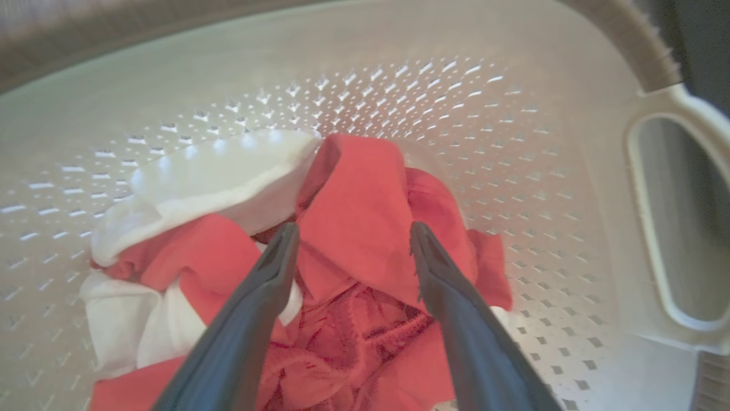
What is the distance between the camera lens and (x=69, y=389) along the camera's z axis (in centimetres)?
12.6

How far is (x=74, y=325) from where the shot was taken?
0.14 metres
